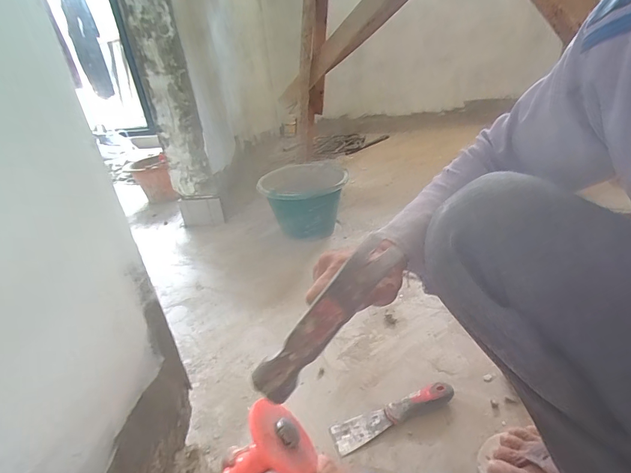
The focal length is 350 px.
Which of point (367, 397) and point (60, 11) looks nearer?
point (367, 397)

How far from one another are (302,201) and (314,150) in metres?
1.080

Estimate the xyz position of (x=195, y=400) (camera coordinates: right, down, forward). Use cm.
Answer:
(-20.7, 28.1, 60.8)

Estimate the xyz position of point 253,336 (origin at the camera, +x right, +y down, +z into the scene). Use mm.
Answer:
(-128, 207, 733)

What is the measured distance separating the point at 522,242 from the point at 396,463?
388 mm

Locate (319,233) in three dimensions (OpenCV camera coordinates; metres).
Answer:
(0.012, -0.008, 1.043)

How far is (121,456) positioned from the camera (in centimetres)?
30.5

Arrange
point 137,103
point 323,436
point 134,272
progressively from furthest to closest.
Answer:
point 137,103 > point 323,436 > point 134,272

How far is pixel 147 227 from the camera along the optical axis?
1.207 m

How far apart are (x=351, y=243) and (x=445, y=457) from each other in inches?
24.62

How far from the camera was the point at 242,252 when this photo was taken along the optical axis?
1.050 meters

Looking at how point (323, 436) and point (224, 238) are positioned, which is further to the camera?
point (224, 238)

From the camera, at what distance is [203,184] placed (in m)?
1.128

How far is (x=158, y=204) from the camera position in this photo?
1.323m

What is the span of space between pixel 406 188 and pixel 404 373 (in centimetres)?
90.7

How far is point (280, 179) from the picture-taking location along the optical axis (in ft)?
3.431

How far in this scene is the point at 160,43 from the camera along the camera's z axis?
87.5 cm

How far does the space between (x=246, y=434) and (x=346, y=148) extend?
166.6 centimetres

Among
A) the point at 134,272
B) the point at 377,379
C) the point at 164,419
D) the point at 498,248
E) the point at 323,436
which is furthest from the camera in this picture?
the point at 377,379

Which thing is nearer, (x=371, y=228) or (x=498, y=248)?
(x=498, y=248)

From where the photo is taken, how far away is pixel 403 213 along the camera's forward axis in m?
0.409

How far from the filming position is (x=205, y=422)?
573 millimetres

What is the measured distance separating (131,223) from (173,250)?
281mm
